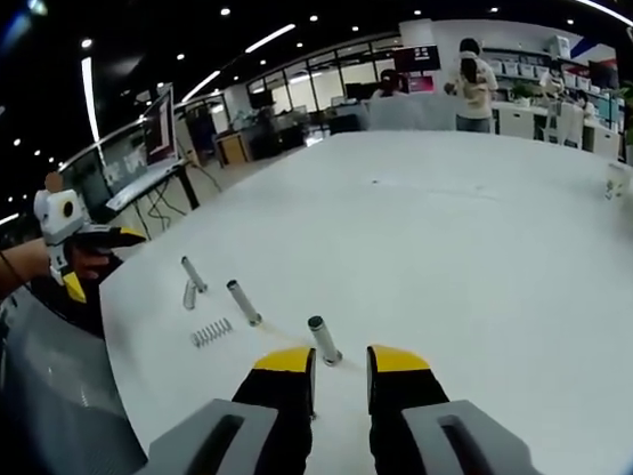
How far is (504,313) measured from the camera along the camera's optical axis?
16.8 cm

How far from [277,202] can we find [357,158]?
1.010 ft

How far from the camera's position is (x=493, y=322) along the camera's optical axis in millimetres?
166

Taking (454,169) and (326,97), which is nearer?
(454,169)

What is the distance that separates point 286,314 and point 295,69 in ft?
21.181

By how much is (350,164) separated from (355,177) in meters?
0.110

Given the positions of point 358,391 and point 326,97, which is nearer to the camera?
point 358,391

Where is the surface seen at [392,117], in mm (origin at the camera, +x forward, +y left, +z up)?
(1028, -361, 588)

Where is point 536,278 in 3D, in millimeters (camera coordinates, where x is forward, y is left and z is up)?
(181, -242, -44)

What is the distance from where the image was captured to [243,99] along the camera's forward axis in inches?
215.64

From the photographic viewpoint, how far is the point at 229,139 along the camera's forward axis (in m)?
4.909

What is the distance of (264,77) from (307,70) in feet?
3.753

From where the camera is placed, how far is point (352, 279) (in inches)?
10.63

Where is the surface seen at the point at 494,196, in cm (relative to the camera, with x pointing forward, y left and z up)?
(33.6, -31.0, 7.4)

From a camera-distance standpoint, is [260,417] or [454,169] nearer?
[260,417]

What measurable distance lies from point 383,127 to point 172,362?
1.204 meters

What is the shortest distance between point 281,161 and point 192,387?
0.831 metres

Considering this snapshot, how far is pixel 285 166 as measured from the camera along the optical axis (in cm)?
81.1

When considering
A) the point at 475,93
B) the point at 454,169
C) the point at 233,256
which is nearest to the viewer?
the point at 233,256

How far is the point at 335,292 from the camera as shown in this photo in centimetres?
25.9

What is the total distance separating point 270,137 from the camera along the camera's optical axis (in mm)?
5066

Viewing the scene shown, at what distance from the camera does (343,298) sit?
248 millimetres

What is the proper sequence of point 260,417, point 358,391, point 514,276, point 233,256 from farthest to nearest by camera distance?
1. point 233,256
2. point 514,276
3. point 358,391
4. point 260,417
